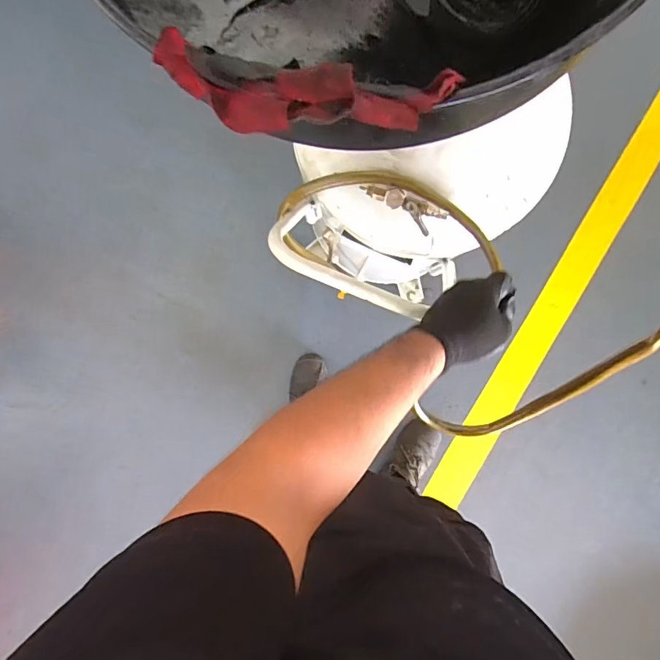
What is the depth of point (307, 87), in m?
0.210
